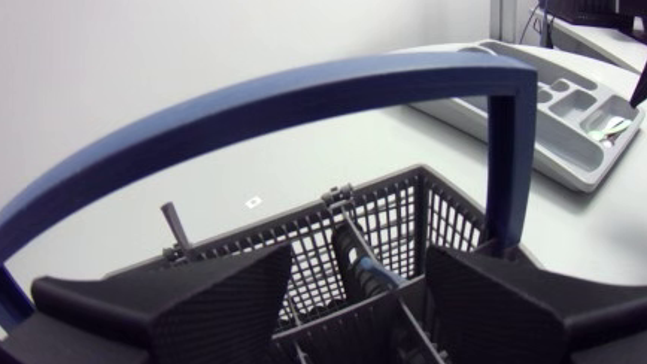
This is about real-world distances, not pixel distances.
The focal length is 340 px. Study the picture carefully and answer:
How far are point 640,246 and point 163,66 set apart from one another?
27.97 inches

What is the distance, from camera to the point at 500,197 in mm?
128

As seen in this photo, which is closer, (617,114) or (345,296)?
(345,296)

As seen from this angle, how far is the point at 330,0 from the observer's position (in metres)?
0.664

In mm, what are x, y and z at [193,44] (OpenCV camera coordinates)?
(-235, -238, 530)

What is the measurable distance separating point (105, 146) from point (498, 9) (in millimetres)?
934

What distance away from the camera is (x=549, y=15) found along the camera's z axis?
98.4 centimetres

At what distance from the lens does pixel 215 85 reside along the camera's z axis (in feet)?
1.947

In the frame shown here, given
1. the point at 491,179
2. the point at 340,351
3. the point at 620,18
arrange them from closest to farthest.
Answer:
the point at 491,179 → the point at 340,351 → the point at 620,18

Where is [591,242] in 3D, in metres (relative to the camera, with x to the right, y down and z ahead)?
(0.256, 0.063, 0.248)

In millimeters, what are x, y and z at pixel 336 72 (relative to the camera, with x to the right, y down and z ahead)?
(3, -26, 76)

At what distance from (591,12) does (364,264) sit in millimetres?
1343

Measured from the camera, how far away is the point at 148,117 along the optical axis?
7.3 cm

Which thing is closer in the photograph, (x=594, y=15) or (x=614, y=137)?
(x=614, y=137)

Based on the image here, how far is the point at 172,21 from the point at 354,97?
55.0 cm

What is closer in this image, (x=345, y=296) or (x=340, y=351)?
(x=340, y=351)

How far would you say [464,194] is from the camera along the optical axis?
0.578 ft

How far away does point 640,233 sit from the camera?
0.764ft

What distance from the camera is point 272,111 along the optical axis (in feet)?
0.235

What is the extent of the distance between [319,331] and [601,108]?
1.685ft

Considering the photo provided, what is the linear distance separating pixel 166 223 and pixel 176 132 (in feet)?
1.229

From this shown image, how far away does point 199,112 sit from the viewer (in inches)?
2.72

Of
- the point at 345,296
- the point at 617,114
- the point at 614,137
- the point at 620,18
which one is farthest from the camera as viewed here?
the point at 620,18
